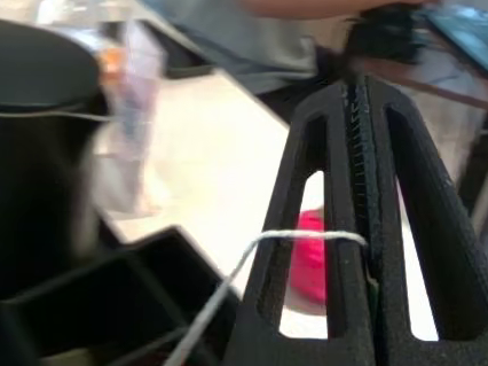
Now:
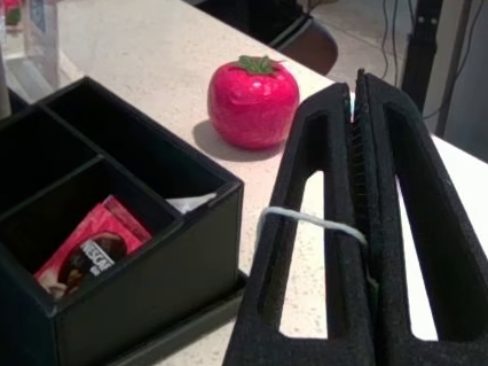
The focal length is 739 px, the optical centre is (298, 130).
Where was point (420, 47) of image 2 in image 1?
[480, 159]
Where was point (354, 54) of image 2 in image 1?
hidden
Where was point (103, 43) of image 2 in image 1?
[181, 145]
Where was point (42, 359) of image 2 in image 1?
out of view
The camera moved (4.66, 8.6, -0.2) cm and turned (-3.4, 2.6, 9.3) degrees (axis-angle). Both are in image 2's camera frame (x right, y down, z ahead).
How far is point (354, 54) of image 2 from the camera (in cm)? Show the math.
In image 1: hidden, so can't triangulate
Estimated depth: about 275.9 cm
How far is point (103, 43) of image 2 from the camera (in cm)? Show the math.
In image 1: (181, 145)
Lens distortion: small
Without the rotation = (181, 145) rotated by (3.4, -2.6, -9.3) degrees = (147, 123)
Disparity in y = 123 - 43 = 80 px
Pixels from centre = 123 - 130 = -7 px
Depth = (focal length * move down - pixels from centre * move ahead) / disparity = (739 * 8.6 - (-7) * (-0.2)) / 80 = (6355.4 - 1.4) / 80 = 6354 / 80 = 79.4 cm
